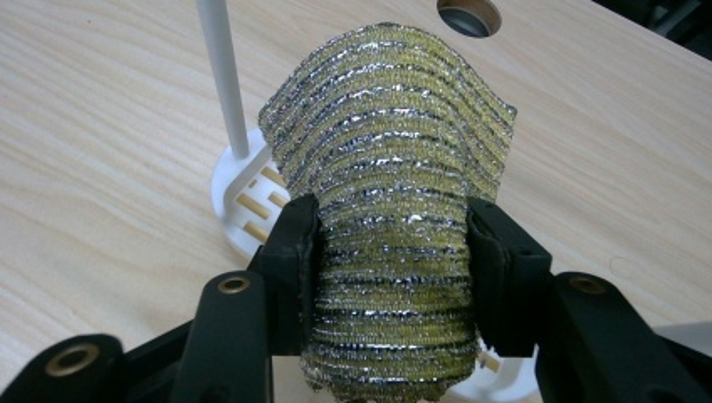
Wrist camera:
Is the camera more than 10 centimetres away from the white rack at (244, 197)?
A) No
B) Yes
B)
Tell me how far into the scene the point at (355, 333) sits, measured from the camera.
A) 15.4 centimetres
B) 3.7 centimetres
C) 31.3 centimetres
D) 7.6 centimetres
D)
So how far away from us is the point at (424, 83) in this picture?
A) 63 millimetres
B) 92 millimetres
B)
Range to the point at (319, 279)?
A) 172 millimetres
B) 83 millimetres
B)
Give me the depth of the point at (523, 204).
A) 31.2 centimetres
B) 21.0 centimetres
B)
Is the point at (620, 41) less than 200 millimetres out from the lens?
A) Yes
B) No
B)
